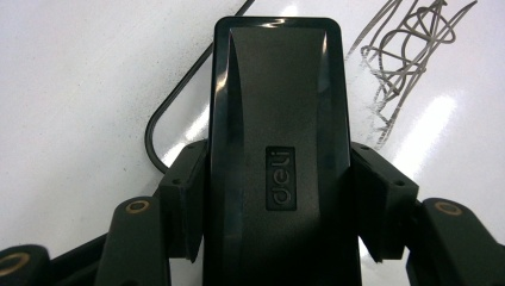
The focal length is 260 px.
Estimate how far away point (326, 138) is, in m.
0.080
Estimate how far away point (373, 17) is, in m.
0.133
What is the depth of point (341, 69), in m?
0.085
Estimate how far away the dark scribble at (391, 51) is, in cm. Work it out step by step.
Actual size ≈ 3.6 cm
Edges: (362, 31), (423, 73)
Apparent size = √((423 - 362)² + (73 - 31)²) = 74 px
Distance from the camera = focal length × actual size / apparent size = 260 × 3.6 / 74 = 12.6 cm
